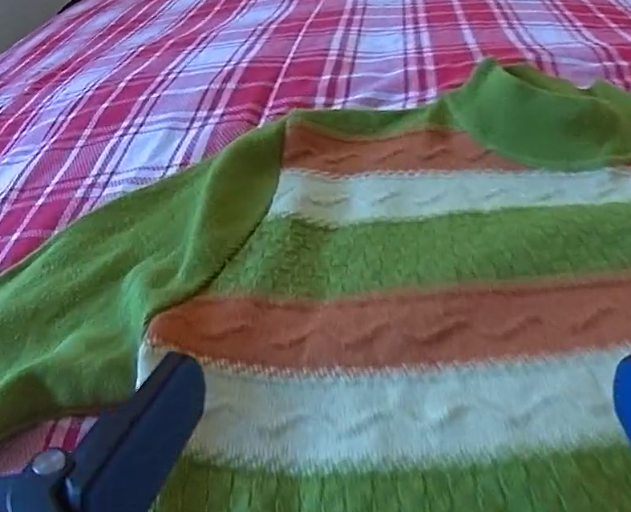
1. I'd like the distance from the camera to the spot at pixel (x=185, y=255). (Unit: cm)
23.2 centimetres
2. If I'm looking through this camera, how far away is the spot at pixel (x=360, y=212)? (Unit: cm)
24.2 centimetres
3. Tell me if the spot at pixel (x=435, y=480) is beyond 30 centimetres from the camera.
no
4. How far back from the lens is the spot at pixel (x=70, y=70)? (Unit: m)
0.528 metres
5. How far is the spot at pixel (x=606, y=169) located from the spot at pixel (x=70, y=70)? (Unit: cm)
58.5 centimetres
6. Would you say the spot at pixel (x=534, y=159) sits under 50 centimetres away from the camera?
yes
